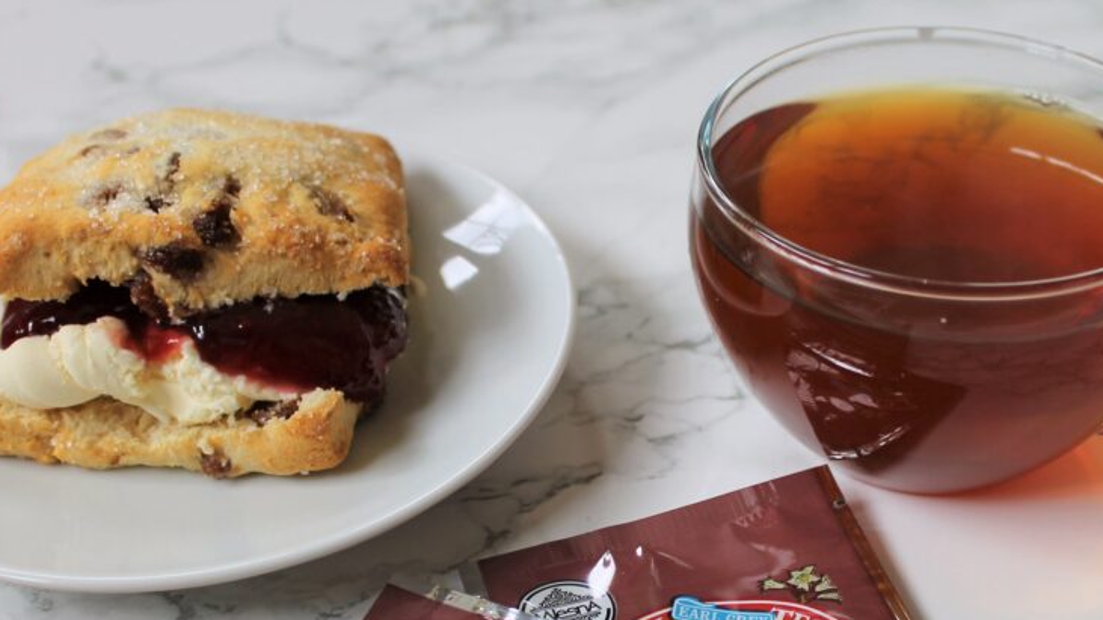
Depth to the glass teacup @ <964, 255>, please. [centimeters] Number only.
37.3

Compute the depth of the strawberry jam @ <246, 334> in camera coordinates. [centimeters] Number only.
39.0

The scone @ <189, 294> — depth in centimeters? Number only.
38.7

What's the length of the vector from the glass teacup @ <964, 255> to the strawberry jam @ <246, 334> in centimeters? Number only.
12.8

